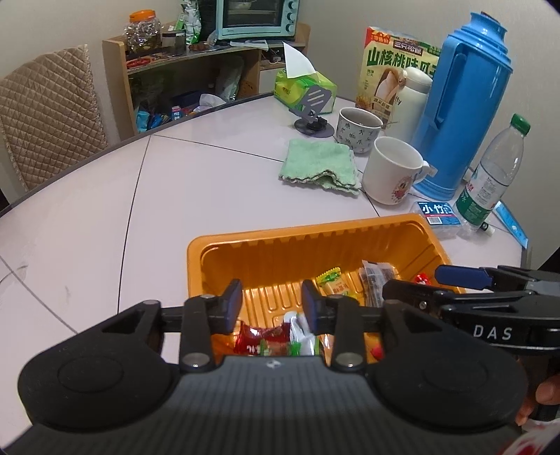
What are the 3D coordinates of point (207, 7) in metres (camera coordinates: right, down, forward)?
(-0.279, -0.898, 0.792)

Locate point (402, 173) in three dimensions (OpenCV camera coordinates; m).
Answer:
(0.179, -0.067, 0.329)

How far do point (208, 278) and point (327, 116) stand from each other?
1.649ft

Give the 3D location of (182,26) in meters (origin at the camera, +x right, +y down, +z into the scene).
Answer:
(-0.412, -0.883, 0.886)

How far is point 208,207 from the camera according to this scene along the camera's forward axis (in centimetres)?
35.4

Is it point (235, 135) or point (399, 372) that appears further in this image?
point (235, 135)

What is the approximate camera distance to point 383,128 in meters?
0.56

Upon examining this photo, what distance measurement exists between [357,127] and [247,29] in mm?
872

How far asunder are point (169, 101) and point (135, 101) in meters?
0.19

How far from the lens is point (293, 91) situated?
1.795 ft

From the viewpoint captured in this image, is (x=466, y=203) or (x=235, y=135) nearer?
(x=466, y=203)

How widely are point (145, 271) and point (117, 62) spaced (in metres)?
0.82

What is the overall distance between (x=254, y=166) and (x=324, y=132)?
0.20 metres

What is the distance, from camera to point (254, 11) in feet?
2.92

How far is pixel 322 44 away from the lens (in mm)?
1030

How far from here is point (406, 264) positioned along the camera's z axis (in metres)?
0.29

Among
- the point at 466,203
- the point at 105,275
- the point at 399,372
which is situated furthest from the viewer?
the point at 466,203

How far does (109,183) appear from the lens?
0.37 m

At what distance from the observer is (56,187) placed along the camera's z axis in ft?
1.15

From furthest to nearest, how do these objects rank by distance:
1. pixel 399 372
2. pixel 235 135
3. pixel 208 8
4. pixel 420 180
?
pixel 208 8 → pixel 235 135 → pixel 420 180 → pixel 399 372

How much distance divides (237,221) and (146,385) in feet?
0.98

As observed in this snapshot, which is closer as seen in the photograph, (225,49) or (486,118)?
(486,118)

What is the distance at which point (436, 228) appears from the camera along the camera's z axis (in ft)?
1.10
